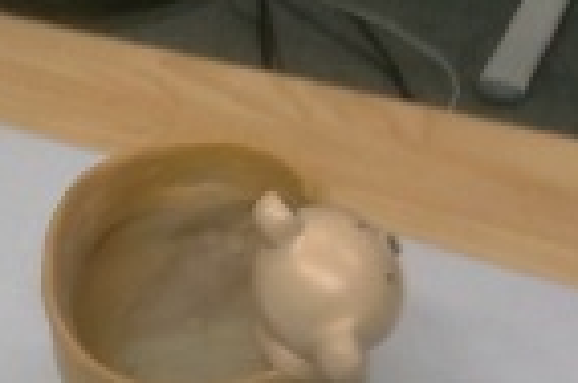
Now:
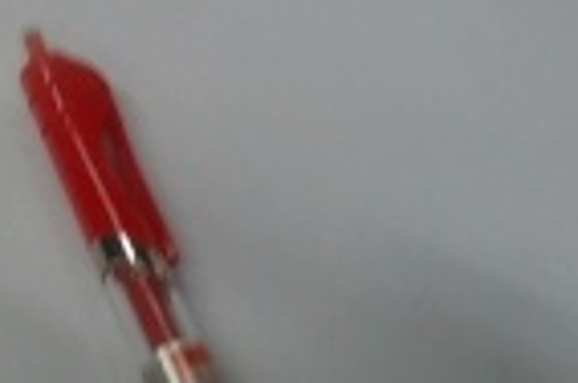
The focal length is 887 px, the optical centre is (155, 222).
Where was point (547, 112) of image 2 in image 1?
out of view
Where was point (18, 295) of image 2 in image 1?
out of view
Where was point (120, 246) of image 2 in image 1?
out of view
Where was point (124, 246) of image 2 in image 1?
out of view
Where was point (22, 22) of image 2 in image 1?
out of view
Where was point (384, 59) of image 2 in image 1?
out of view
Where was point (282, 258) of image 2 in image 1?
out of view
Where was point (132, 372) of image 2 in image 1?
out of view
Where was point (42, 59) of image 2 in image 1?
out of view
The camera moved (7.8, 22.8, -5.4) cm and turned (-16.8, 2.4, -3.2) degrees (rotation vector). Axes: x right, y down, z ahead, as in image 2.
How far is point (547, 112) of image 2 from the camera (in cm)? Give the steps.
Same point in image 1: out of view, so can't triangulate
Depth by eye ≈ 17.8 cm
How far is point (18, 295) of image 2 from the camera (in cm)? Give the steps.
Same point in image 1: out of view, so can't triangulate
Depth by eye ≈ 16.2 cm
